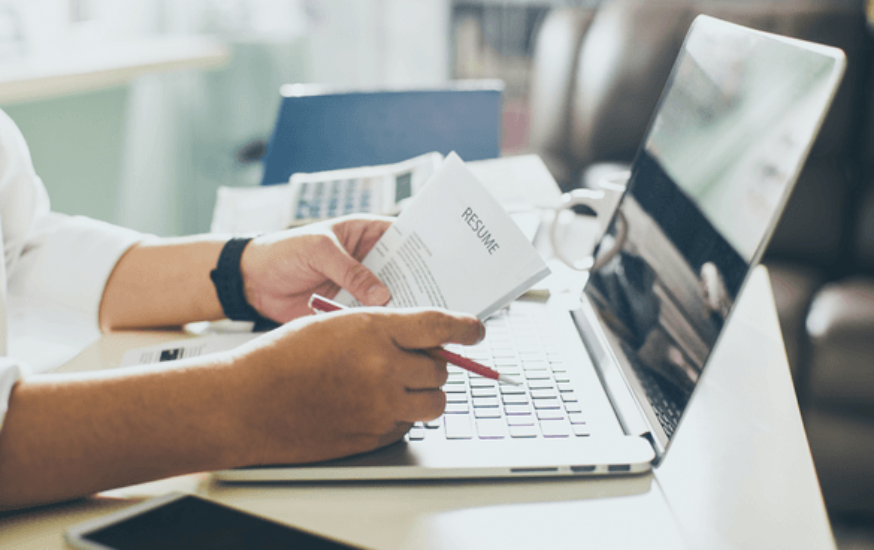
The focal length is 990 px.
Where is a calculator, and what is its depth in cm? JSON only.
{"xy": [359, 189], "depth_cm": 92.0}
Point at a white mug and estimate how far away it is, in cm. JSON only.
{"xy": [602, 214], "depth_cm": 83.7}
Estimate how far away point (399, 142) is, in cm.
109.2
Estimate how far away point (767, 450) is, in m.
0.58
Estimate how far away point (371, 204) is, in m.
0.89
